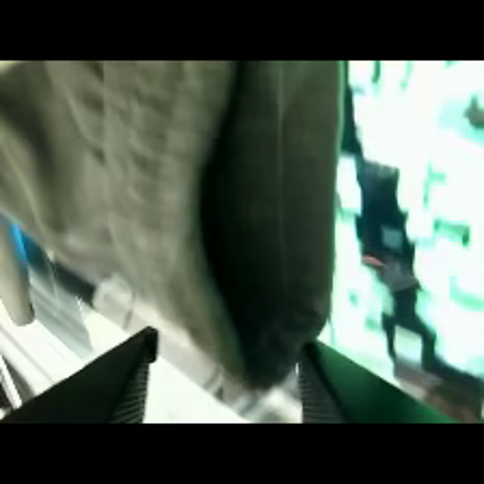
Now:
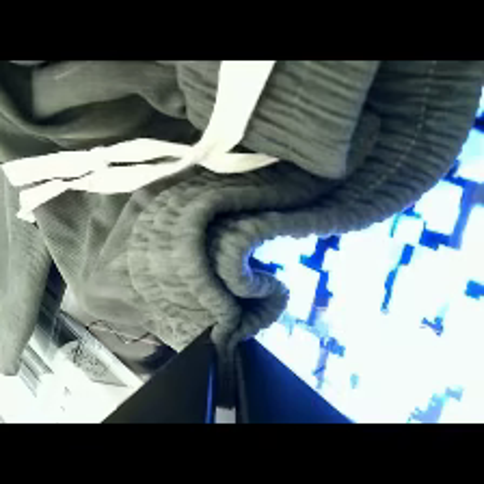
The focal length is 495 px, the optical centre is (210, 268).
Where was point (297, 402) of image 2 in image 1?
on the gripper
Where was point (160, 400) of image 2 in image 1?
on the gripper
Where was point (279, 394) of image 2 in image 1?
on the gripper
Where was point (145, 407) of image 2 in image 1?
on the gripper
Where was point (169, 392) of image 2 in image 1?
on the gripper
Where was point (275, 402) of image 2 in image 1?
on the gripper
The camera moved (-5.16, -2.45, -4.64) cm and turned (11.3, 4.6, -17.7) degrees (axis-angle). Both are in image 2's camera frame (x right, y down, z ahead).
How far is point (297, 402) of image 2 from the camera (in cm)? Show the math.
Match in image 1: it moves with the camera, so can't triangulate
Depth by eye: about 11.1 cm
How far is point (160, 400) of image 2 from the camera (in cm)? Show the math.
Match in image 1: it moves with the camera, so can't triangulate
Depth by eye: about 11.1 cm
